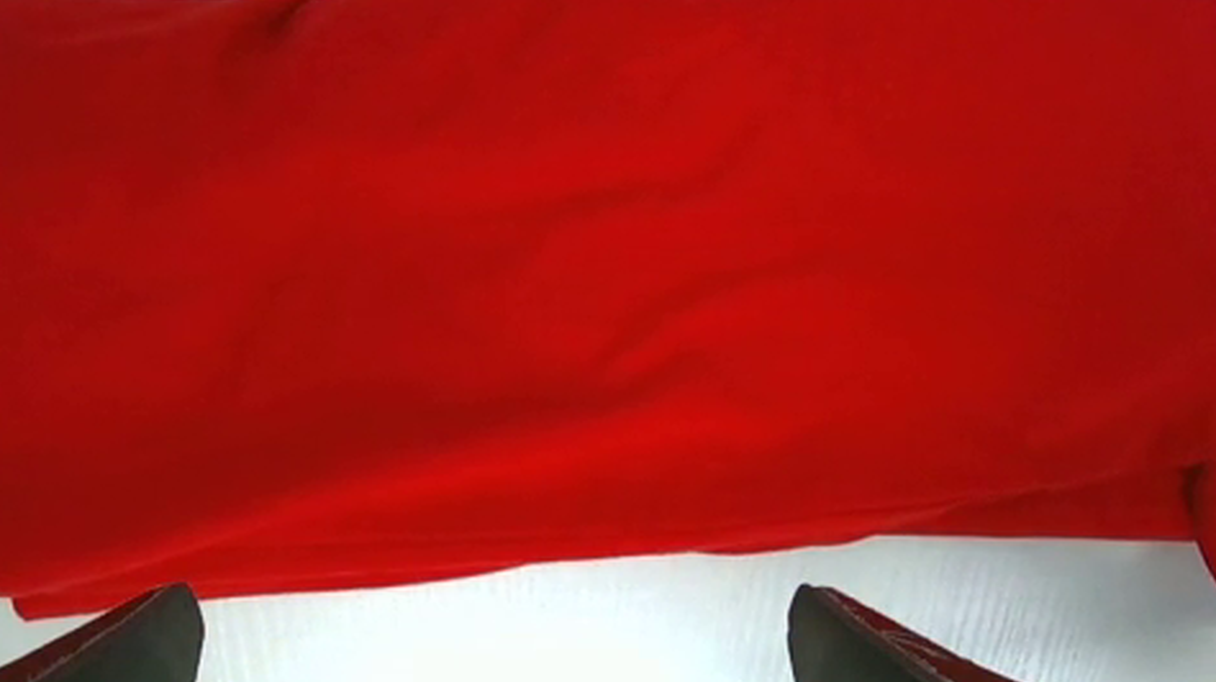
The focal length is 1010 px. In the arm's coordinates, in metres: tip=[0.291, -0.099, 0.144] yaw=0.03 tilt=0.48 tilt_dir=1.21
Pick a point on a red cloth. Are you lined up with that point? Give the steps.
Red cloth: pixel (419, 280)
Going straight down, the gripper lands at: (405, 360)
Offset right in the picture ≈ 0.004 m
Offset up in the picture ≈ 0.019 m
Picture right, in the arm's axes = (cos(yaw), sin(yaw)) = (cos(0.03), sin(0.03)) = (1.000, 0.030)
Picture up, in the arm's axes = (-sin(yaw), cos(yaw)) = (-0.030, 1.000)
Move = offset right × picture right + offset up × picture up = 0.004 × (1.000, 0.030) + 0.019 × (-0.030, 1.000) = (0.003, 0.019) m
New position = tip + move = (0.291, -0.099) + (0.003, 0.019) = (0.294, -0.080) m
Distance to move = √(0.003² + 0.019²) = 0.019 m
Lined up (within 0.02 m)? 0.019 < 0.02, so yes
